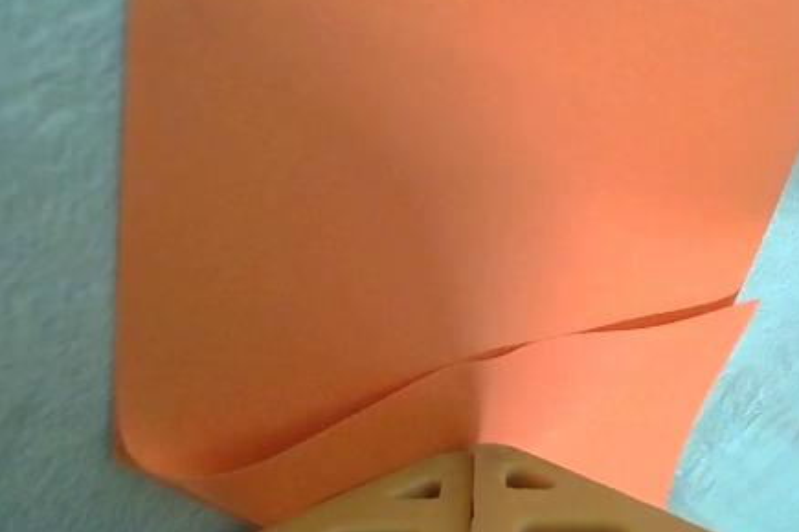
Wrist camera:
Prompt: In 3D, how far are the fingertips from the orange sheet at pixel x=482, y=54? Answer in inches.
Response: 2.2in

